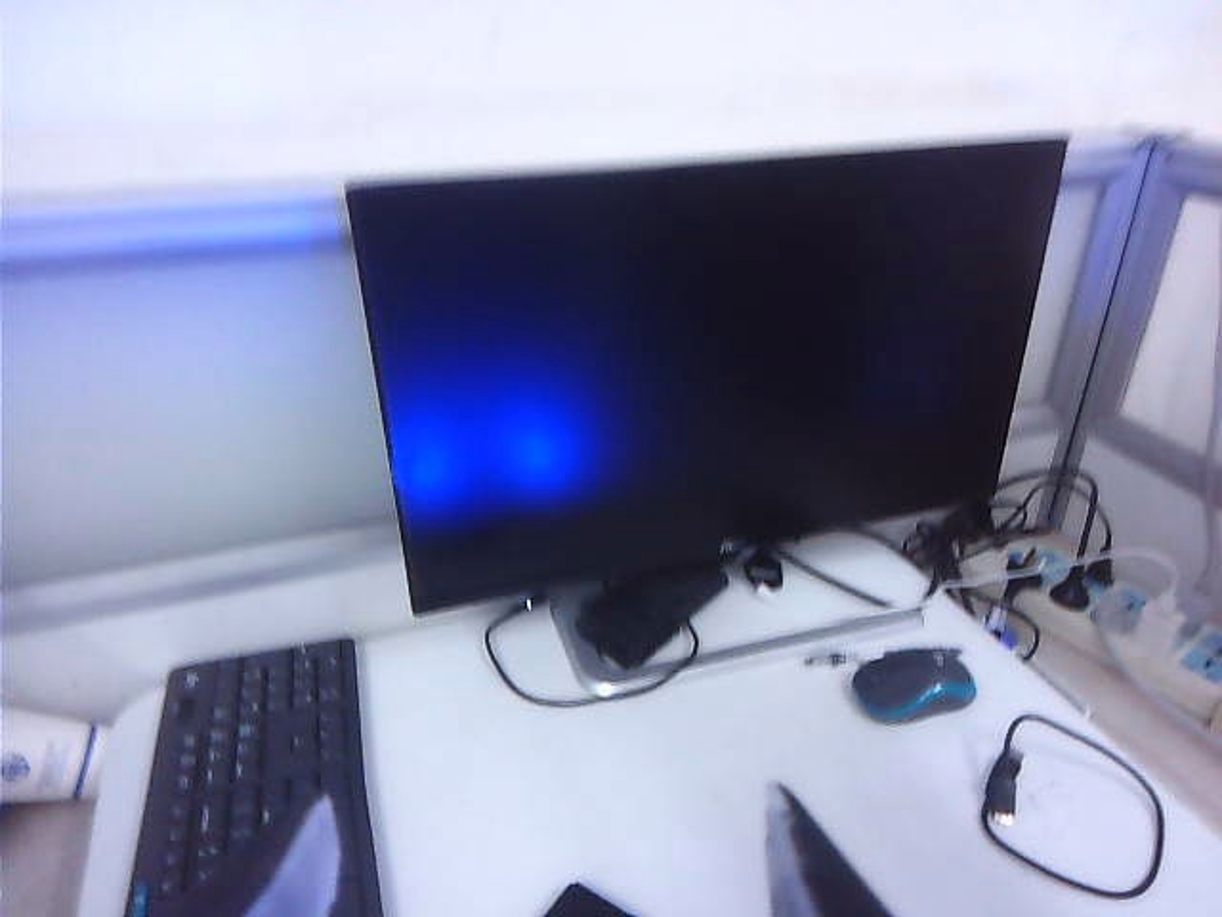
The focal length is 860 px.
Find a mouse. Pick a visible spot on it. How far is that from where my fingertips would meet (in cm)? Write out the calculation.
Where the fingertips would meet: pixel (542, 808), depth ≈ 9.5 cm
Mouse: pixel (905, 686), depth ≈ 68.6 cm
Ahead = object depth − fingertip depth = 68.6 − 9.5 = 59.1 cm
Right of the fingertips ≈ 22.9 cm
Down from the fingertips ≈ 14.0 cm
Total distance = √(ahead² + right² + down²) = √(59.1² + 22.9² + 14.0²) = 64.9 cm
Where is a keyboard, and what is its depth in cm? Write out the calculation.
Pixel: (260, 730)
Edges: (151, 778), (363, 778)
Size in the image = 363 − 151 = 212 px
True size ≈ 14.6 cm
Distance = focal length × true size / size in the image = 860 × 14.6 / 212 = 59.2 cm
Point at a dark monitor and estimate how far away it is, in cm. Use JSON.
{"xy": [642, 367], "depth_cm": 63.2}
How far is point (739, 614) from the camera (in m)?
0.80
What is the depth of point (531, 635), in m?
0.78
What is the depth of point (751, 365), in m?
0.66
